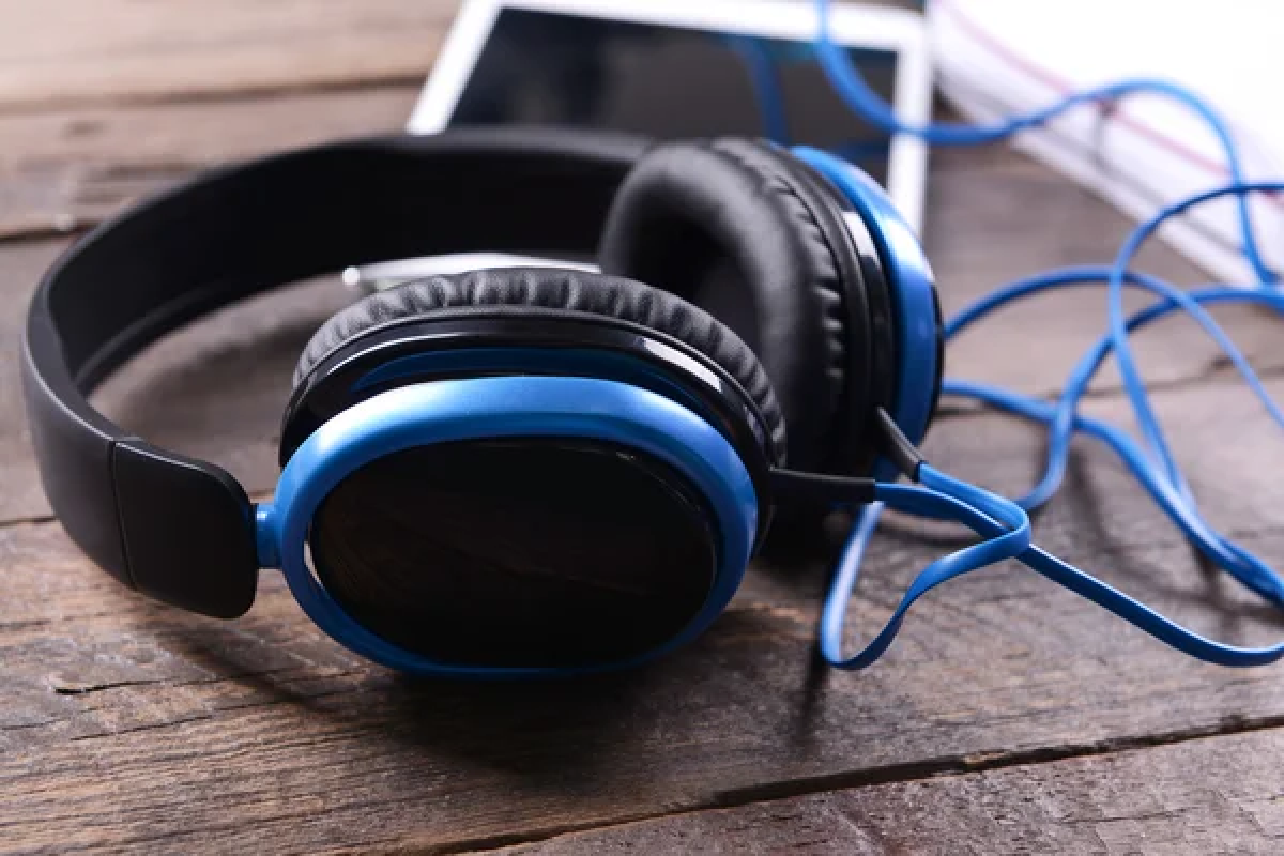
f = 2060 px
The Euclidean distance from the blue ear cup rim at (501, 420) to the surface at (264, 658) measures 3.3 in.
The camera sees the black padded headband at (249, 257) at a depth of 19.1 in.
The blue ear cup rim at (501, 420) appears at a camera distance of 13.4 in.
For the surface at (138, 110) versus the blue headphones at (499, 386), the deeper object is the surface at (138, 110).
The camera sees the surface at (264, 658) at a depth of 15.4 in.
Seen from the camera, the black ear cushion at (555, 298) lies at a depth of 13.7 in.
The depth of the surface at (527, 341) is 13.4 in.
From the viewpoint of this photo, the surface at (341, 514) is 14.0 in away.
